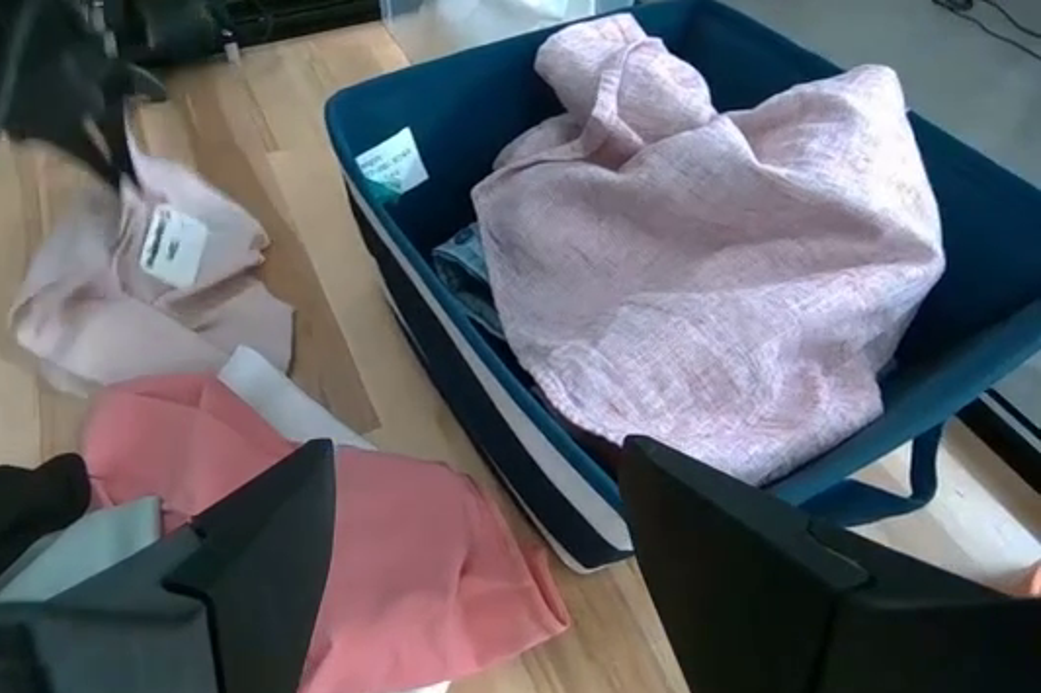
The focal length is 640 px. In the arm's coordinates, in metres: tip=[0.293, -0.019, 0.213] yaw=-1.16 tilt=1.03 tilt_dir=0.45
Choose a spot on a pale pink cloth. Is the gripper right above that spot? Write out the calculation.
Pale pink cloth: pixel (717, 262)
Where the gripper would land: (478, 679)
Gap right in the picture ≈ 0.114 m
Gap up in the picture ≈ 0.160 m
Picture right, in the arm's axes = (cos(yaw), sin(yaw)) = (cos(-1.16), sin(-1.16)) = (0.399, -0.917)
Picture up, in the arm's axes = (-sin(yaw), cos(yaw)) = (0.917, 0.399)
Move = gap right * picture right + gap up * picture up = 0.114 * (0.399, -0.917) + 0.160 * (0.917, 0.399) = (0.192, -0.041) m
New position = tip + move = (0.293, -0.019) + (0.192, -0.041) = (0.485, -0.060) m
Length of the move = sqrt(0.192^2 + (-0.041)^2) = 0.196 m
Lined up (within 0.02 m)? 0.196 >= 0.02, so no
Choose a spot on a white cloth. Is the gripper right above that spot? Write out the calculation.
White cloth: pixel (295, 416)
Where the gripper would land: (478, 679)
Gap right in the picture ≈ -0.099 m
Gap up in the picture ≈ 0.145 m
Picture right, in the arm's axes = (cos(yaw), sin(yaw)) = (cos(-1.16), sin(-1.16)) = (0.399, -0.917)
Picture up, in the arm's axes = (-sin(yaw), cos(yaw)) = (0.917, 0.399)
Move = gap right * picture right + gap up * picture up = -0.099 * (0.399, -0.917) + 0.145 * (0.917, 0.399) = (0.093, 0.149) m
New position = tip + move = (0.293, -0.019) + (0.093, 0.149) = (0.386, 0.130) m
Length of the move = sqrt(0.093^2 + 0.149^2) = 0.176 m
Lined up (within 0.02 m)? 0.176 >= 0.02, so no
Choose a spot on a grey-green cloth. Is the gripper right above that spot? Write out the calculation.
Grey-green cloth: pixel (110, 535)
Where the gripper would land: (478, 679)
Gap right in the picture ≈ -0.174 m
Gap up in the picture ≈ 0.064 m
Picture right, in the arm's axes = (cos(yaw), sin(yaw)) = (cos(-1.16), sin(-1.16)) = (0.399, -0.917)
Picture up, in the arm's axes = (-sin(yaw), cos(yaw)) = (0.917, 0.399)
Move = gap right * picture right + gap up * picture up = -0.174 * (0.399, -0.917) + 0.064 * (0.917, 0.399) = (-0.011, 0.185) m
New position = tip + move = (0.293, -0.019) + (-0.011, 0.185) = (0.282, 0.166) m
Length of the move = sqrt((-0.011)^2 + 0.185^2) = 0.185 m
Lined up (within 0.02 m)? 0.185 >= 0.02, so no
